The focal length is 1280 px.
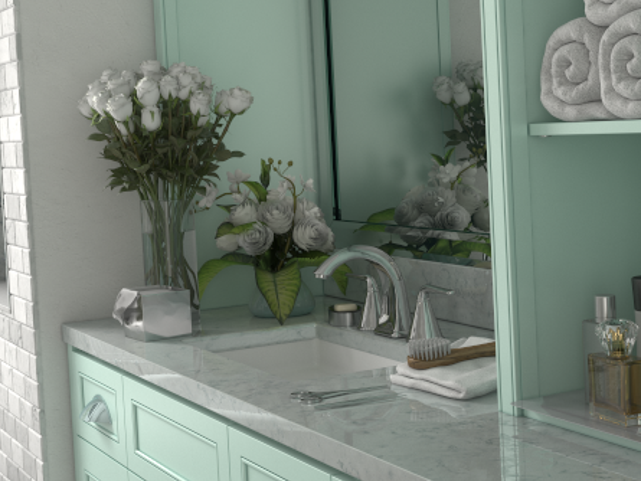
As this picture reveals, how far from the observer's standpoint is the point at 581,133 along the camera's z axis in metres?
1.85

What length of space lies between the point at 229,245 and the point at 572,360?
1303 millimetres

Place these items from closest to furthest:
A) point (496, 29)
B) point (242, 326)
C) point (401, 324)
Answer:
point (496, 29)
point (401, 324)
point (242, 326)

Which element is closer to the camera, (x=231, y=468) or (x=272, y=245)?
(x=231, y=468)

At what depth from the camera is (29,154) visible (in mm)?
3176

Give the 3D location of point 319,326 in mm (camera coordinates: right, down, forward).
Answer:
(-3, 202, 3036)

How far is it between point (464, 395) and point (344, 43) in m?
1.42

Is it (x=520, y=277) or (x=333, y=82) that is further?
(x=333, y=82)

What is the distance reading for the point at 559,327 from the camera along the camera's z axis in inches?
79.3

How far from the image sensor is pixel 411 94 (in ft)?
9.92

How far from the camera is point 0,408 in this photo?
362cm

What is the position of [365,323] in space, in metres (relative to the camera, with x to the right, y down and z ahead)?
(0.10, 0.19, 2.88)

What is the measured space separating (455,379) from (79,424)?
1339 mm

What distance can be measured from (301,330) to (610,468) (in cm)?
143

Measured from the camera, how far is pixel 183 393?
248 cm

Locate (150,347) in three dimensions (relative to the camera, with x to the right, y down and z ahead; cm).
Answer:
(-37, 23, 281)

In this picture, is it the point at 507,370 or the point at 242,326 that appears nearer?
the point at 507,370

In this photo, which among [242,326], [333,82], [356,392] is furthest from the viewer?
[333,82]

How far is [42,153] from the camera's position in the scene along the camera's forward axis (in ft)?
10.5

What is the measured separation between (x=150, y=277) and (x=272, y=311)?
328mm

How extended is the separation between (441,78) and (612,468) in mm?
1398

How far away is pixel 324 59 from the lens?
338cm

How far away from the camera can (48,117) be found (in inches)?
126
